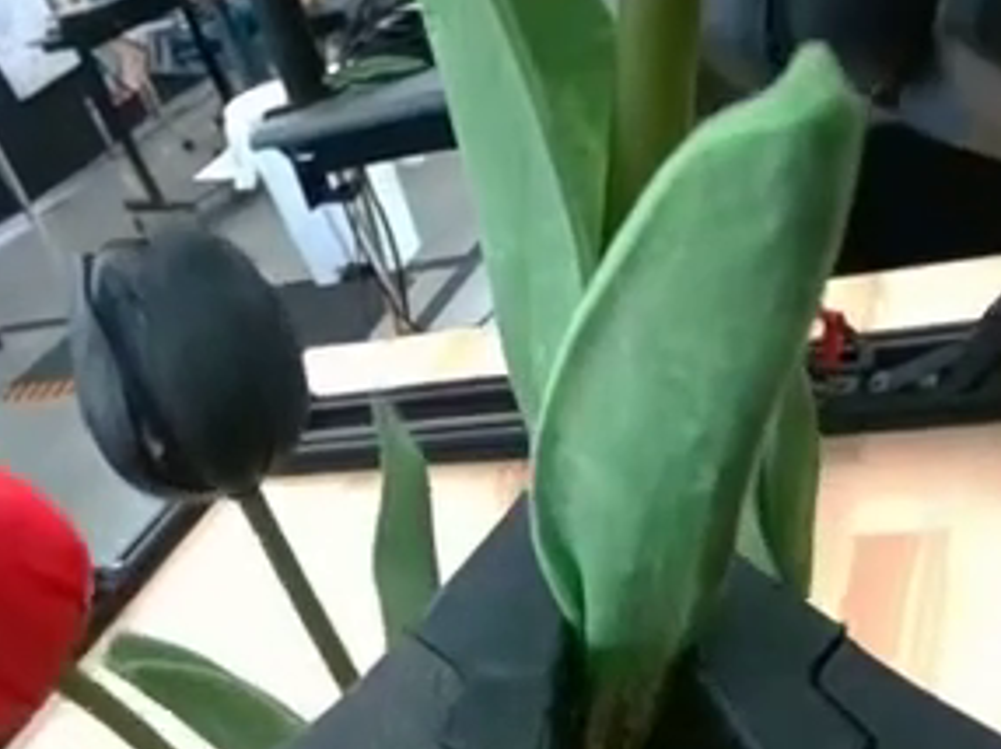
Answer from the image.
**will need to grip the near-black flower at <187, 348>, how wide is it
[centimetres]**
3.5 cm.

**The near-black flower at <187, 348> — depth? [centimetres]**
17.7 cm.

